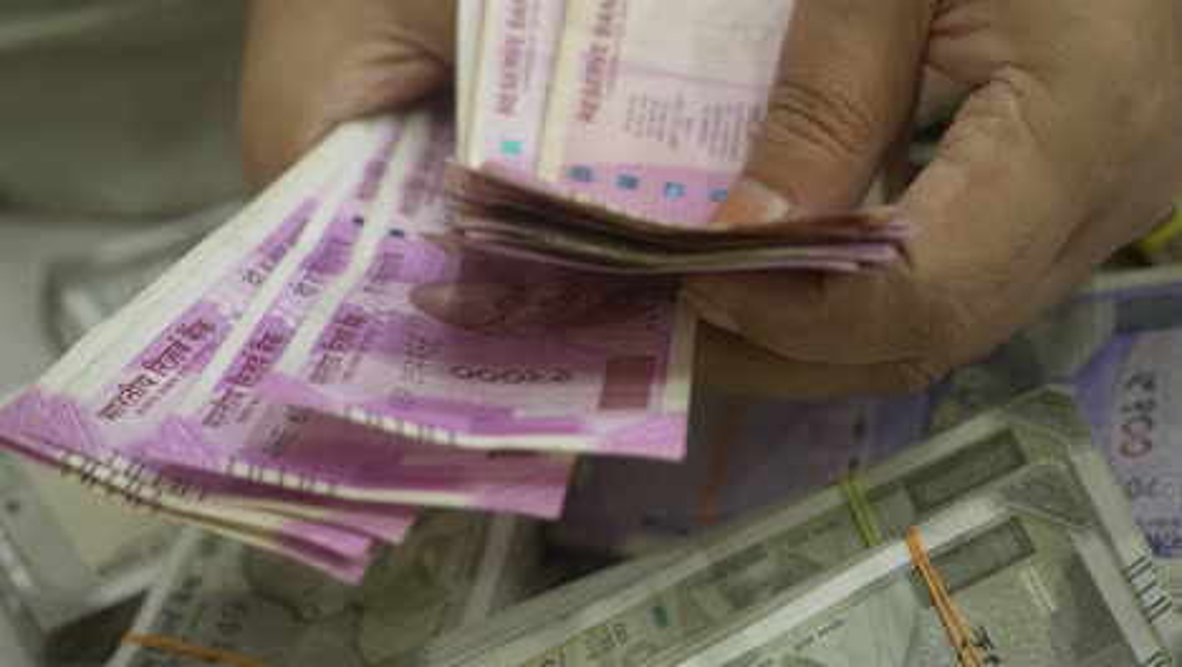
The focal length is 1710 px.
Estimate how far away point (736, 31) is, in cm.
32.6
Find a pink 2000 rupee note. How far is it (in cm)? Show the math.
Location: (496, 357)
Edges: (299, 342), (688, 372)
Size in the image = sqrt((688 - 299)^2 + (372 - 342)^2) = 390 px
Actual size ≈ 6.4 cm
Distance = focal length * actual size / size in the image = 1710 * 6.4 / 390 = 28.1 cm
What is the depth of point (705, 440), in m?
0.372
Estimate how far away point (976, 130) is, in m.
0.279
